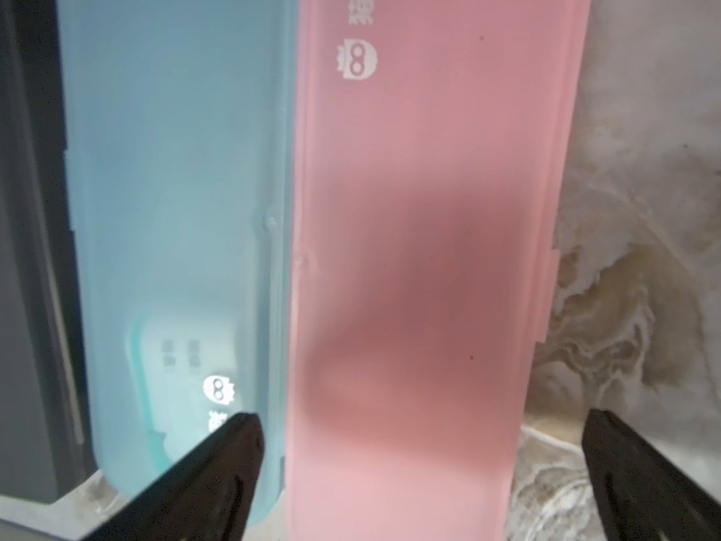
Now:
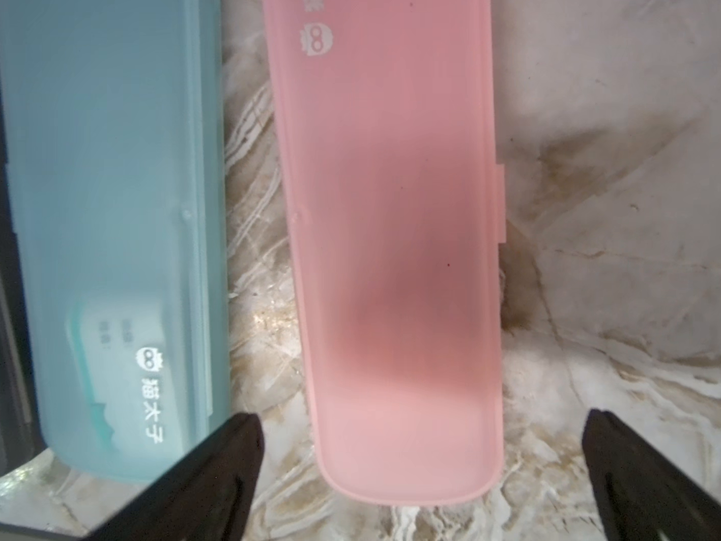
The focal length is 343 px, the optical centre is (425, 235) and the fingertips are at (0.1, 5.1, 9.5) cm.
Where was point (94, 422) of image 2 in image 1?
[152, 451]
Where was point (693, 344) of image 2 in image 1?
out of view
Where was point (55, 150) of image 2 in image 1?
[119, 137]
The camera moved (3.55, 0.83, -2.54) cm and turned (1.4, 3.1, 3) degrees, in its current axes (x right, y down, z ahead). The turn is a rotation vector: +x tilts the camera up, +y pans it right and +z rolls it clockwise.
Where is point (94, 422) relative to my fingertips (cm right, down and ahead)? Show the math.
Match in image 1: (152, 451)
Lens distortion: small
With the camera's turn undone = (152, 451) rotated by (-1.4, -3.1, -3) degrees = (128, 489)
Parallax in y = 489 - 422 = 67 px
Pixels from centre = 489 - 235 = 254 px
Depth = (focal length · move down - pixels from centre · move ahead) / parallax = (343 · 0.83 - 254 · (-2.54)) / 67 = (284.69 - (-645.16)) / 67 = 929.85 / 67 = 13.9 cm
Right of the camera ≈ -13.5 cm
Down from the camera ≈ 7.1 cm
From the fingertips = (right, down, depth) - fingertips = (-13.5, 7.1, 13.9) - (0.1, 5.1, 9.5) = (-13.6, 2.0, 4.4) cm
If I closed now, would that point be between the fingertips? no
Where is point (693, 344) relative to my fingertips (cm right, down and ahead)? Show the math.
Match in image 1: out of view, so can't triangulate
Estimated depth ≈ 13.3 cm
Right of the camera ≈ 10.4 cm
Down from the camera ≈ 4.0 cm
From the fingertips = (right, down, depth) - fingertips = (10.4, 4.0, 13.3) - (0.1, 5.1, 9.5) = (10.3, -1.1, 3.8) cm
If I closed now, would that point be between the fingertips? no
